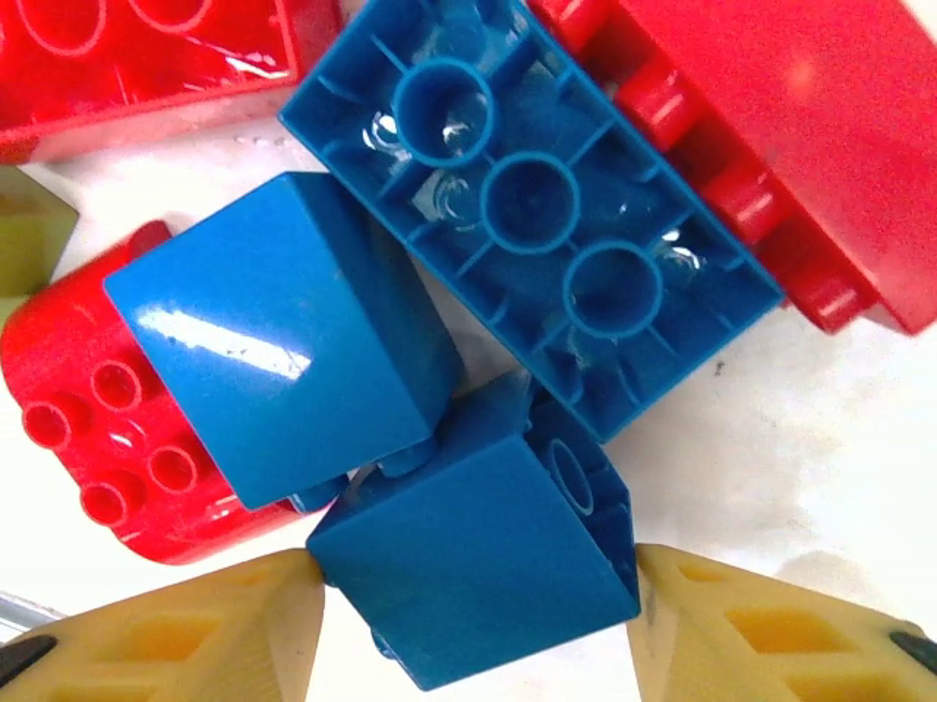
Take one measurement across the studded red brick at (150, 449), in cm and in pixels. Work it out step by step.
Physical span ≈ 5.8 cm
Edges: (71, 273), (199, 558)
Span in the image = sqrt((199 - 71)^2 + (558 - 273)^2) = 312 px
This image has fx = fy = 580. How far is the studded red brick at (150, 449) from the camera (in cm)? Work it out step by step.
Distance from the camera = focal length * physical span / span in the image = 580 * 5.8 / 312 = 10.8 cm
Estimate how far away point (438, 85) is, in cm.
7.0
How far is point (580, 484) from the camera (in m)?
0.088
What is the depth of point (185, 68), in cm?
8.8
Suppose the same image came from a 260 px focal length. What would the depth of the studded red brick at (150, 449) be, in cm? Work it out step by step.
Distance from the camera = focal length * physical span / span in the image = 260 * 5.8 / 312 = 4.8 cm
